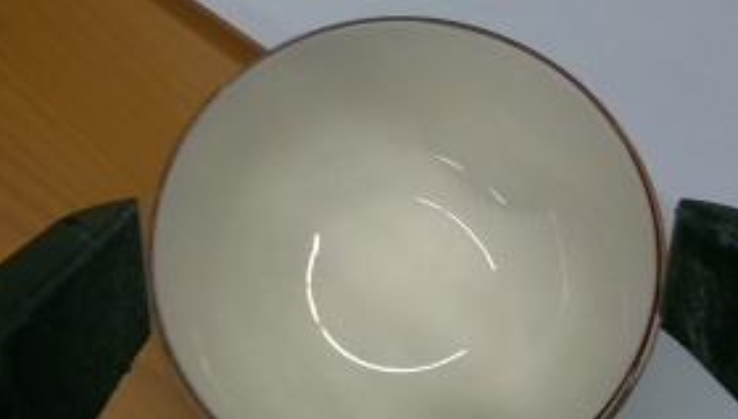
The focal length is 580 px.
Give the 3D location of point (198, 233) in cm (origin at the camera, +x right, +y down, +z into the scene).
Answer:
(-4.2, 0.6, 13.9)

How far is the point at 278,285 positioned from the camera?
159mm

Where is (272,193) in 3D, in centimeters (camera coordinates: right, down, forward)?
(-2.7, -0.5, 16.0)

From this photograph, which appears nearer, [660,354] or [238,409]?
[238,409]

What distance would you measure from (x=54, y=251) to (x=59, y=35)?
201 mm

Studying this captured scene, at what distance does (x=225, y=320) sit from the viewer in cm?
13.9

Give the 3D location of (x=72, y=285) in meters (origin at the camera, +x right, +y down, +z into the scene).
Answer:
(-0.037, 0.010, 0.072)

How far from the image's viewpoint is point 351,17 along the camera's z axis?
23.6 cm

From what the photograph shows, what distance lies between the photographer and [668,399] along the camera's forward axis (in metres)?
0.173

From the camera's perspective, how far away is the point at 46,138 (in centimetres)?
21.6

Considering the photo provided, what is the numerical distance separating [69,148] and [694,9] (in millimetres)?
251

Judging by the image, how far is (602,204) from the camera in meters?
0.141

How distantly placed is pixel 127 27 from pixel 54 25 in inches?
1.32

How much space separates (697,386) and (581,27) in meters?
0.137

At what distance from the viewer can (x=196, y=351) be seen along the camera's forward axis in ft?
0.411

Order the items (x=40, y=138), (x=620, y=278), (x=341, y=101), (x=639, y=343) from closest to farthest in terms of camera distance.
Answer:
(x=639, y=343) → (x=620, y=278) → (x=341, y=101) → (x=40, y=138)

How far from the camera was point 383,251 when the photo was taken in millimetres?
174

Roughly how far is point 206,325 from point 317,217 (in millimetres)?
50

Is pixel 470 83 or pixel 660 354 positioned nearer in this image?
pixel 470 83

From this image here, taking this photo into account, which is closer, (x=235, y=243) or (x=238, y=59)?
(x=235, y=243)

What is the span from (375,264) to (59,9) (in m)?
0.186

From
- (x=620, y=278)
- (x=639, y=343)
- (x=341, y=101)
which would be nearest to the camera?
(x=639, y=343)

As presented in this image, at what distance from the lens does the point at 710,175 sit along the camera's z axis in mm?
200
